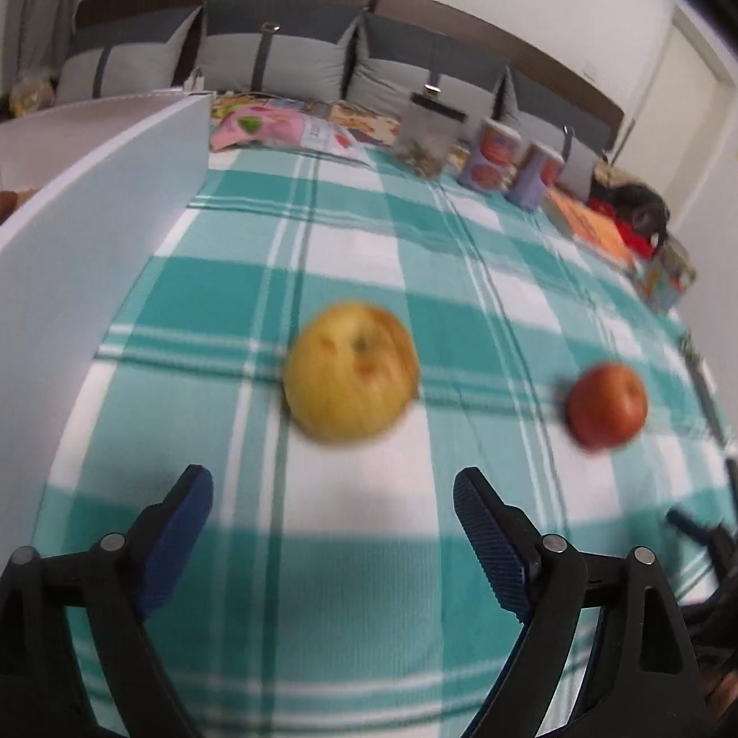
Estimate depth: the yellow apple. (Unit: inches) 5.8 inches or so.
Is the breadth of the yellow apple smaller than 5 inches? Yes.
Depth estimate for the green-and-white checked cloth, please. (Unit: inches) About 5.2 inches from the camera.
